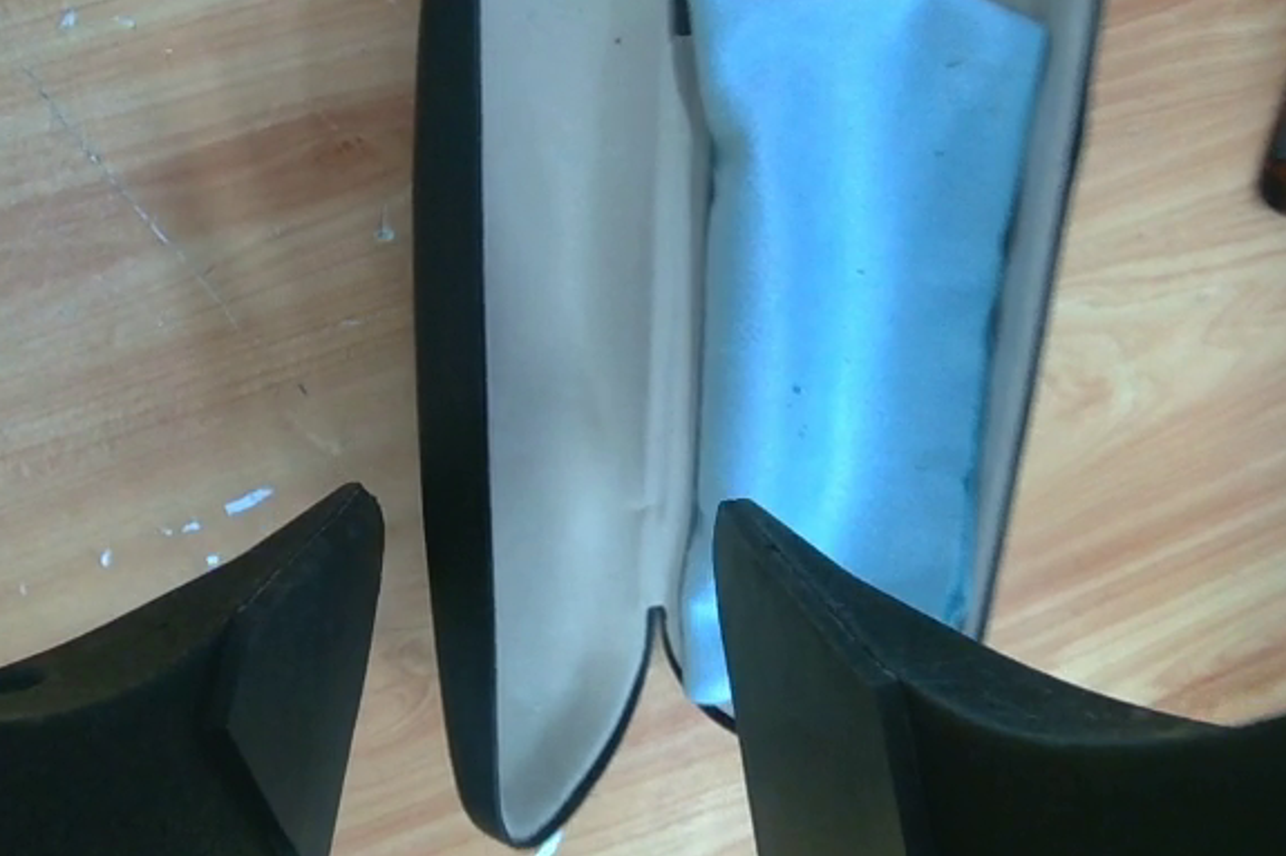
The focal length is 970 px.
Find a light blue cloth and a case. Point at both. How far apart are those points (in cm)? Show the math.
Light blue cloth: pixel (868, 68), depth ≈ 14.9 cm
Case: pixel (560, 179), depth ≈ 13.4 cm
Difference in the image plane ≈ 5.2 cm
Depth difference = 14.9 − 13.4 = 1.5 cm
Straight-line distance = √(difference in the image plane² + depth difference²) = √(5.2² + 1.5²) = 5.4 cm
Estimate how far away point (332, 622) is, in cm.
12.0
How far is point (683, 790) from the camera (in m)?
0.23
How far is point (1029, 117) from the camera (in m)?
0.15
